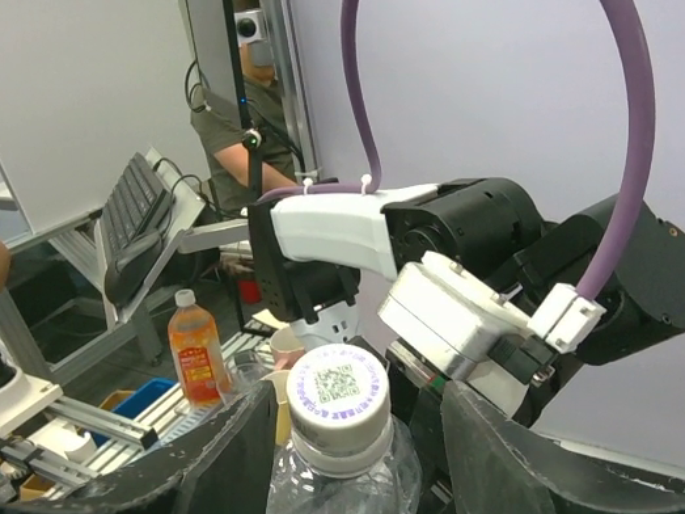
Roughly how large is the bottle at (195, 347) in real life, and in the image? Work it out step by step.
Real span ≈ 21.1 cm
Edge pixels: (181, 290), (210, 404)
Span in pixels = sqrt((210 - 181)^2 + (404 - 290)^2) = 118 px
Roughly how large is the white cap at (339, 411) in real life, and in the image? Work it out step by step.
Real span ≈ 4.0 cm
Edge pixels: (333, 344), (345, 476)
Span in pixels = sqrt((345 - 333)^2 + (476 - 344)^2) = 133 px
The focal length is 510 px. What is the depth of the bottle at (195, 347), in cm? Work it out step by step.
Distance from the camera = focal length * real span / span in pixels = 510 * 21.1 / 118 = 91.2 cm
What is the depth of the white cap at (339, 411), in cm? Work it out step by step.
Distance from the camera = focal length * real span / span in pixels = 510 * 4.0 / 133 = 15.3 cm
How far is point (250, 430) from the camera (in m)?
0.115
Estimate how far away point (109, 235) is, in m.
0.789
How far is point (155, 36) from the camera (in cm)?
225.7
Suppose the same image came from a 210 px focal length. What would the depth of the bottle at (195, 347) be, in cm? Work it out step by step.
Distance from the camera = focal length * real span / span in pixels = 210 * 21.1 / 118 = 37.6 cm
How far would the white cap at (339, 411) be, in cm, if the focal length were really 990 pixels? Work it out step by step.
Distance from the camera = focal length * real span / span in pixels = 990 * 4.0 / 133 = 29.8 cm
